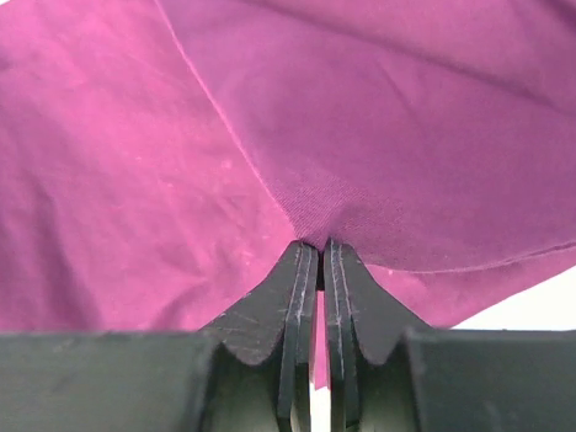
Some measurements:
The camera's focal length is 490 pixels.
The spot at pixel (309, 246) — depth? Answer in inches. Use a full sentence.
From the lens, the spot at pixel (309, 246) is about 5.3 in away.
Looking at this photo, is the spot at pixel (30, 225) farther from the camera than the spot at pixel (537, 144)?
Yes.
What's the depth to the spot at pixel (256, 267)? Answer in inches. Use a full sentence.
Measured from the camera, the spot at pixel (256, 267) is 12.6 in away.
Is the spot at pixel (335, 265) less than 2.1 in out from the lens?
No.
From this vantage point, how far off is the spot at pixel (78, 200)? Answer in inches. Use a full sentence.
The z-distance from the camera to the spot at pixel (78, 200) is 12.8 in.
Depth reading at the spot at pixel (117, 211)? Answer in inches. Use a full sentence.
The estimated depth of the spot at pixel (117, 211) from the camera is 12.8 in.
